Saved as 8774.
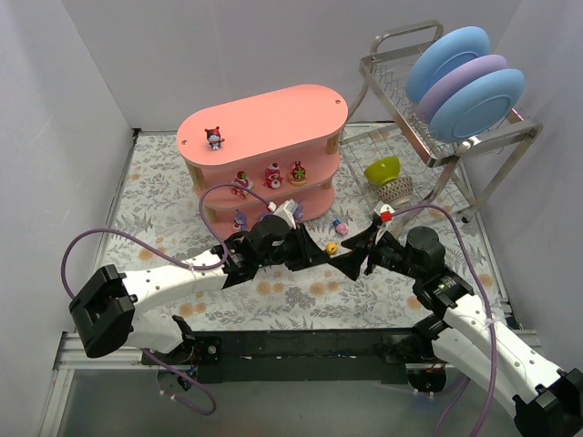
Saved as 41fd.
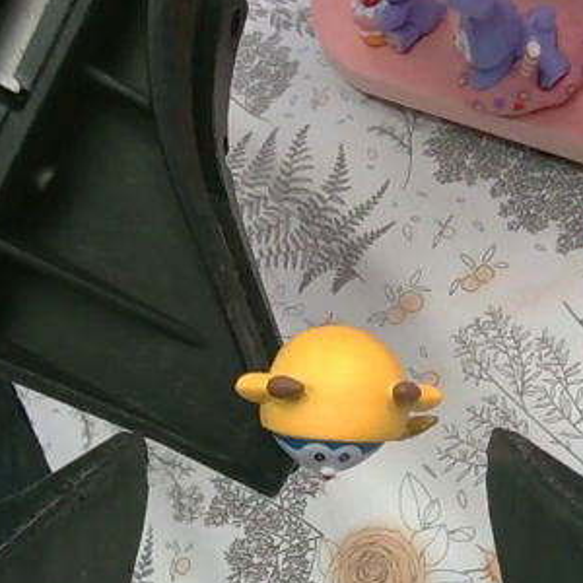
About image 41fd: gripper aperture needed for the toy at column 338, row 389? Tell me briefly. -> Around 2.8 cm across.
